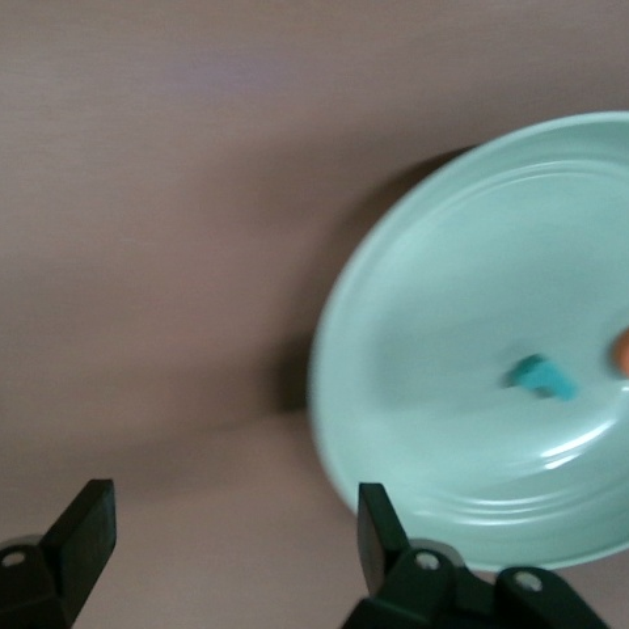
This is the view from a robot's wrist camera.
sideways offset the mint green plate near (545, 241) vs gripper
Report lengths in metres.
right by 0.122
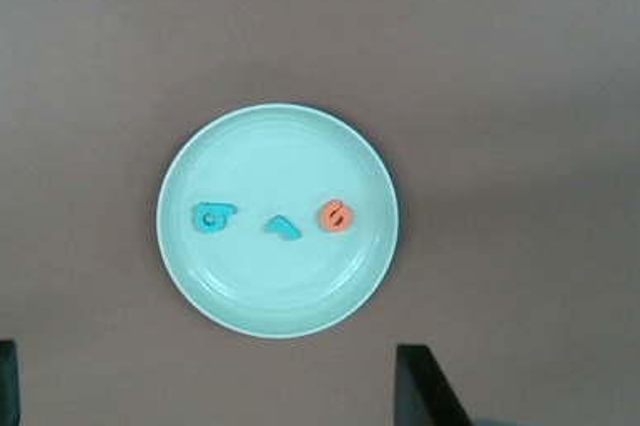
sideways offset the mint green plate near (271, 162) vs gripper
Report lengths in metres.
right by 0.029
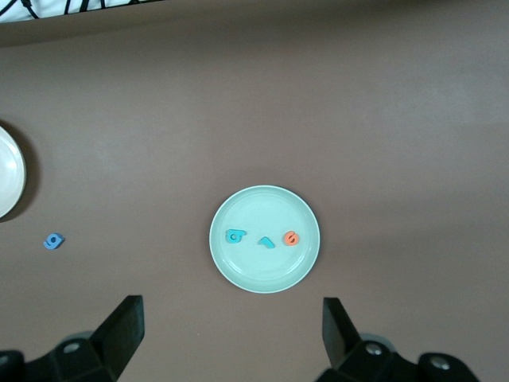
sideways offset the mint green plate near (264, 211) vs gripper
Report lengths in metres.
right by 0.029
